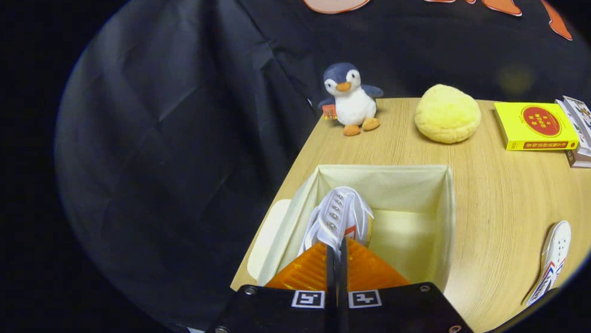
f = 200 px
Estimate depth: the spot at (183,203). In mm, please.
652 mm.
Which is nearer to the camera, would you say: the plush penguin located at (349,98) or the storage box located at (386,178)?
The storage box.
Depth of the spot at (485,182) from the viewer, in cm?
25.1 cm.
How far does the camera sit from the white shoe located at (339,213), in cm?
16.2 cm.
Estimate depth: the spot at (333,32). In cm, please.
54.6 cm.
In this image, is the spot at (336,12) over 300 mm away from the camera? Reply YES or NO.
YES.
